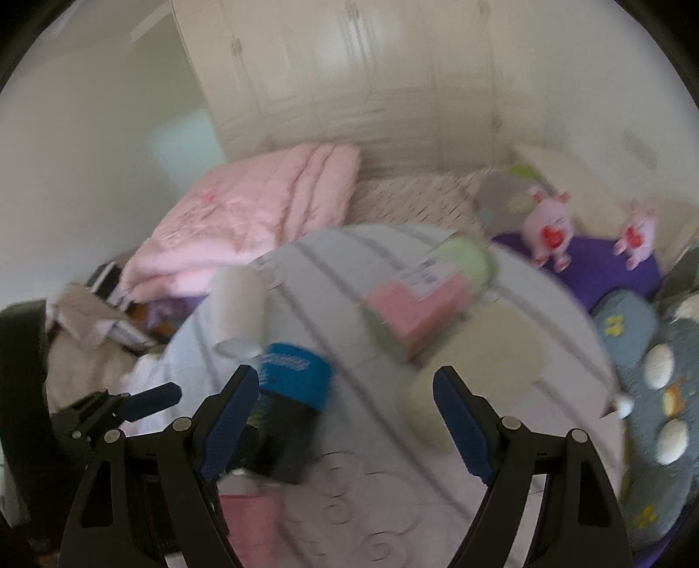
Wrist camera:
From the lens, point column 323, row 497 is about 177 millimeters away.
Between point column 358, row 407 and point column 381, row 174, the one more in the foreground is point column 358, row 407.
Checking point column 246, row 86 against point column 224, row 223, the farther from the camera turns out to be point column 246, row 86.
